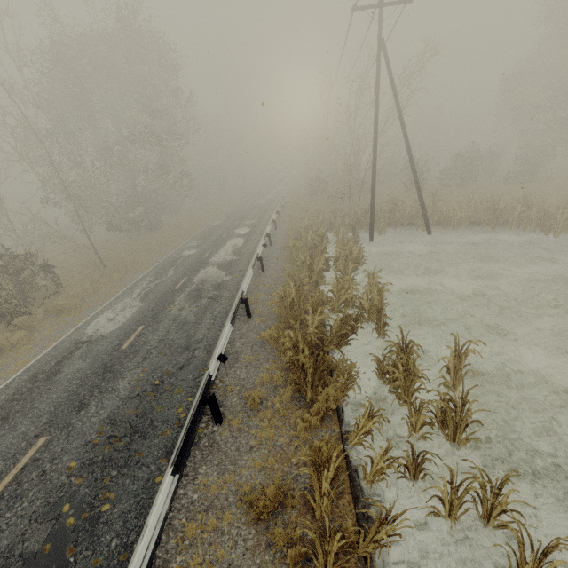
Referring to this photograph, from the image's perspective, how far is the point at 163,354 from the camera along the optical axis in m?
9.70

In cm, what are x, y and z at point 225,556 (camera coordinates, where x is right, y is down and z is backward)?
(-95, 443, -463)

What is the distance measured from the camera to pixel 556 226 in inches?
592

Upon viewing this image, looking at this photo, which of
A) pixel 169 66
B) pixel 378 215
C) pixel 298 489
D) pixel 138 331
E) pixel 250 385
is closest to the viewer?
pixel 298 489

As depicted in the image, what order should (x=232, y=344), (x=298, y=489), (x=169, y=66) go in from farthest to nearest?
1. (x=169, y=66)
2. (x=232, y=344)
3. (x=298, y=489)

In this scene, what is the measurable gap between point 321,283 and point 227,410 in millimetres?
7771

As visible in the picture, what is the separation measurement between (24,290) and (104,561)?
16984 mm

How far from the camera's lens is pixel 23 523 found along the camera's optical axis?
5316 millimetres

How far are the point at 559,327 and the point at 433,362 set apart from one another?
459 centimetres

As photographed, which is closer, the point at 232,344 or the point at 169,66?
the point at 232,344

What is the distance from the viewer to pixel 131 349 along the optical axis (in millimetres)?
10234

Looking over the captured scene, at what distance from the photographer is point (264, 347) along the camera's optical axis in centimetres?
966

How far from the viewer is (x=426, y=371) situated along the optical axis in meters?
8.44

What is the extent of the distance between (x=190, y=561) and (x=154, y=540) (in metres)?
0.69

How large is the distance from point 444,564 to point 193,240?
24.7 metres

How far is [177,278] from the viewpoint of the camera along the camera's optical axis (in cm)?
1644

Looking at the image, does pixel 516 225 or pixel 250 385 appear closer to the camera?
pixel 250 385

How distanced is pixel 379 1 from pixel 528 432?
19049 millimetres

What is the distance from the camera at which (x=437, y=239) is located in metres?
17.9

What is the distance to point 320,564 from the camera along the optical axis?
162 inches

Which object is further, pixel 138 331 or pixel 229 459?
pixel 138 331

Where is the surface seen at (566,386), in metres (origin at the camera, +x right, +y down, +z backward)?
(7.27, 2.64, -7.30)
